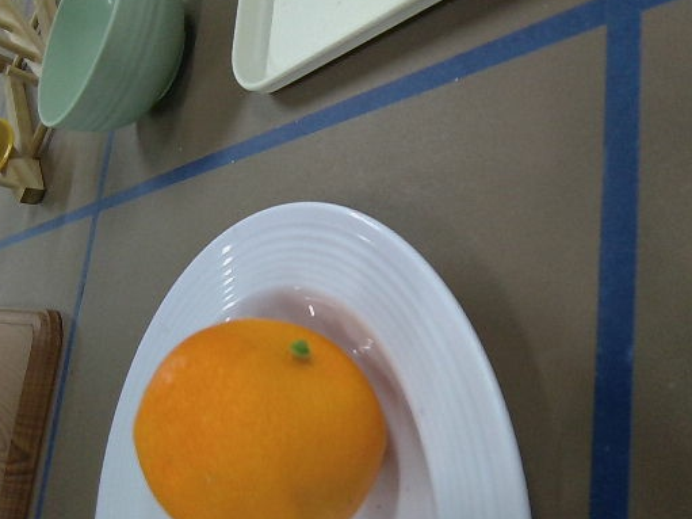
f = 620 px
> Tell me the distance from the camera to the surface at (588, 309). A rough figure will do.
167mm
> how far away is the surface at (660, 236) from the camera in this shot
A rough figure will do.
157mm
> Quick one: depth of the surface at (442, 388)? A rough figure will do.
157mm
